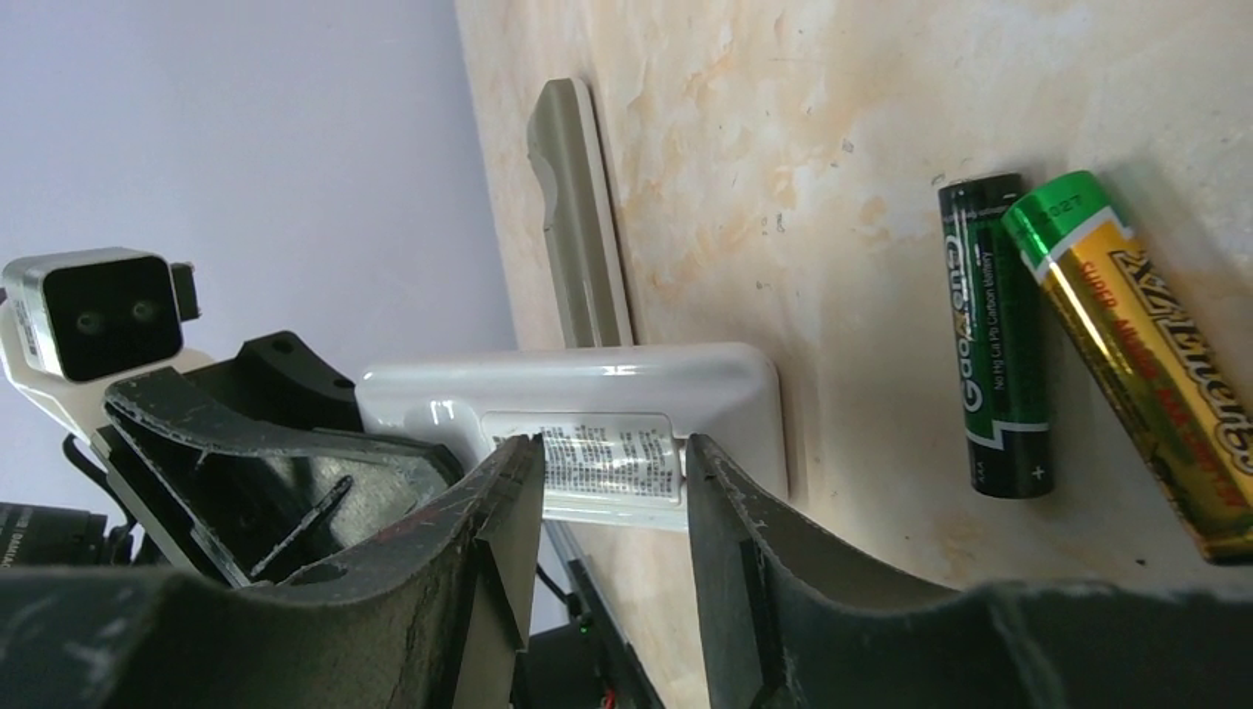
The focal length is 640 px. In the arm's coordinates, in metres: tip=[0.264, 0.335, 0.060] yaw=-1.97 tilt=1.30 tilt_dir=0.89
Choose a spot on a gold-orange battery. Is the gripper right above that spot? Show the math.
Gold-orange battery: at (1129, 324)
Where the gripper would land: (650, 439)
Gap right in the image ≈ 0.068 m
Gap up in the image ≈ 0.067 m
Image right, in the arm's axes = (cos(yaw), sin(yaw)) = (cos(-1.97), sin(-1.97)) = (-0.389, -0.921)
Image up, in the arm's axes = (-sin(yaw), cos(yaw)) = (0.921, -0.389)
Move = gap right * image right + gap up * image up = 0.068 * (-0.389, -0.921) + 0.067 * (0.921, -0.389) = (0.035, -0.089) m
New position = tip + move = (0.264, 0.335) + (0.035, -0.089) = (0.299, 0.246) m
Length of the move = sqrt(0.035^2 + (-0.089)^2) = 0.096 m
Lined up (within 0.02 m)? 0.096 >= 0.02, so no
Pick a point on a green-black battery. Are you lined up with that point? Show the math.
Green-black battery: at (993, 291)
Where the gripper would land: (650, 439)
Gap right in the image ≈ 0.052 m
Gap up in the image ≈ 0.062 m
Image right, in the arm's axes = (cos(yaw), sin(yaw)) = (cos(-1.97), sin(-1.97)) = (-0.389, -0.921)
Image up, in the arm's axes = (-sin(yaw), cos(yaw)) = (0.921, -0.389)
Move = gap right * image right + gap up * image up = 0.052 * (-0.389, -0.921) + 0.062 * (0.921, -0.389) = (0.037, -0.072) m
New position = tip + move = (0.264, 0.335) + (0.037, -0.072) = (0.301, 0.263) m
Length of the move = sqrt(0.037^2 + (-0.072)^2) = 0.081 m
Lined up (within 0.02 m)? 0.081 >= 0.02, so no
